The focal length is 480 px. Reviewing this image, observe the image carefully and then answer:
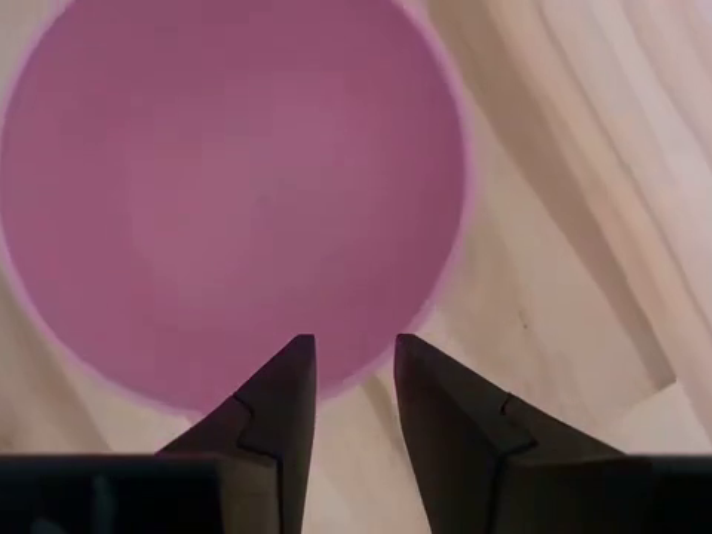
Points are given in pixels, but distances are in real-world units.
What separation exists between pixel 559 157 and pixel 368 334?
0.509 feet

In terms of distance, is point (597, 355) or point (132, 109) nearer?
point (132, 109)

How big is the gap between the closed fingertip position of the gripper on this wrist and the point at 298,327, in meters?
0.074

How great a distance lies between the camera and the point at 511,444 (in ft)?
0.207

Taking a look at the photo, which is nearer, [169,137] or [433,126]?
[433,126]

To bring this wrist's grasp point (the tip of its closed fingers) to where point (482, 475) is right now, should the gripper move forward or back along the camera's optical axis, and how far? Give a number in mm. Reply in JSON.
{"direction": "back", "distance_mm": 43}

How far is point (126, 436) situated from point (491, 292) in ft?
0.645

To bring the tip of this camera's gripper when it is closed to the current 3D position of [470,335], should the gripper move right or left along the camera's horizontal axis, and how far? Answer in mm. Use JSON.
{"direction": "right", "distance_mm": 56}

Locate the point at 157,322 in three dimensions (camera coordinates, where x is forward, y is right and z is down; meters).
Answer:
(0.174, -0.074, 0.021)

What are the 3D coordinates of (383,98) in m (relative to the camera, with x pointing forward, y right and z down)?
(0.176, 0.010, -0.061)

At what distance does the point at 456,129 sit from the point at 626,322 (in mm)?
174

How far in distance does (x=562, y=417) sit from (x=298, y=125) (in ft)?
0.656

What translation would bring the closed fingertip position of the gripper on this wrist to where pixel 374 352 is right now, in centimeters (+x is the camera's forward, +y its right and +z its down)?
(3.7, 0.3, 0.6)

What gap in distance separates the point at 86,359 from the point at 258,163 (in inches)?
4.59

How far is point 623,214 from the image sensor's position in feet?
0.836

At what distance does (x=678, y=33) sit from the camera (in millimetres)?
252

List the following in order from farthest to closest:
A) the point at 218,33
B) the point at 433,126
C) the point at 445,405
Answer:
the point at 218,33
the point at 433,126
the point at 445,405

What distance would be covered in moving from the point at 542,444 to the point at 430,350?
3.7 centimetres

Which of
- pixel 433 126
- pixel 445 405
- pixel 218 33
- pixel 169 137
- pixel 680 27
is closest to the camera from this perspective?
pixel 445 405

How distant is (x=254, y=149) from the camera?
0.724ft

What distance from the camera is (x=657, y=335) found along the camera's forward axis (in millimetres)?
262

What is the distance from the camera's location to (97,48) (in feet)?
0.521

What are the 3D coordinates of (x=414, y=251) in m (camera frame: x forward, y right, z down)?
(0.163, 0.019, -0.005)

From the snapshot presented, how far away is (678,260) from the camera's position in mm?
260

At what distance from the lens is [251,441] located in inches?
2.36

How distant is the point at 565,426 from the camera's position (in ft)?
0.226
